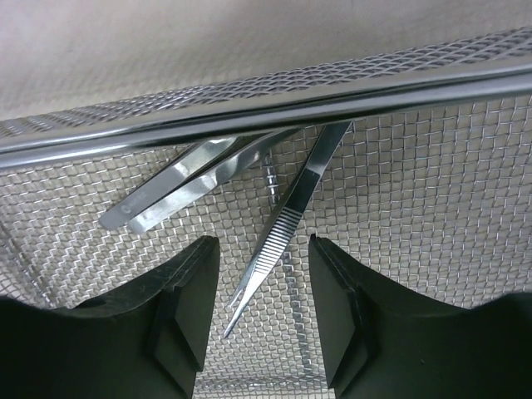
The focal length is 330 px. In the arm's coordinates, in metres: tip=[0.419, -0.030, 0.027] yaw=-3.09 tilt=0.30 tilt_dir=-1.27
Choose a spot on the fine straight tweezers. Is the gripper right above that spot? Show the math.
Fine straight tweezers: at (176, 194)
Where the gripper would land: (260, 217)
Error right in the picture ~ -0.040 m
Error up in the picture ~ 0.013 m
Picture right, in the arm's axes = (cos(yaw), sin(yaw)) = (cos(-3.09), sin(-3.09)) = (-0.999, -0.052)
Picture up, in the arm's axes = (-sin(yaw), cos(yaw)) = (0.052, -0.999)
Move = error right * picture right + error up * picture up = -0.040 * (-0.999, -0.052) + 0.013 * (0.052, -0.999) = (0.041, -0.011) m
New position = tip + move = (0.419, -0.030) + (0.041, -0.011) = (0.460, -0.041) m
Distance to move = sqrt(0.041**2 + (-0.011)**2) = 0.042 m
Lined up (within 0.02 m)? 0.042 >= 0.02, so no
